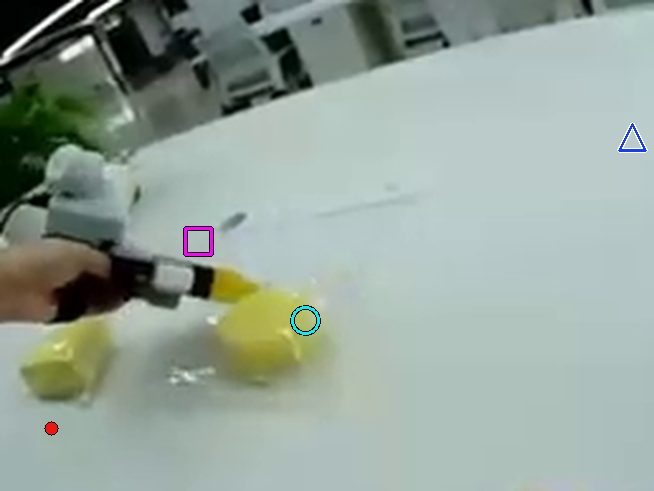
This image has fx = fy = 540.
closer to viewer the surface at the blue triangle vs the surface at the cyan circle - the surface at the cyan circle
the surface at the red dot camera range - 43.1 cm
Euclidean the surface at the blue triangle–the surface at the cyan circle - 38.2 cm
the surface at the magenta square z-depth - 66.8 cm
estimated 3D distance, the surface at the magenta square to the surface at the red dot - 31.0 cm
